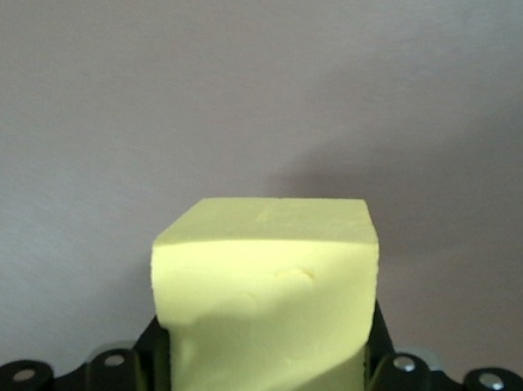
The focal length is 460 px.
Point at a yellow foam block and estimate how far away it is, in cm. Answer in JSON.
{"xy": [264, 281], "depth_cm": 12.2}
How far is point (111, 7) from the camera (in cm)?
23.9
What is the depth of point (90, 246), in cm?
24.3
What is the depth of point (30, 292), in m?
0.242
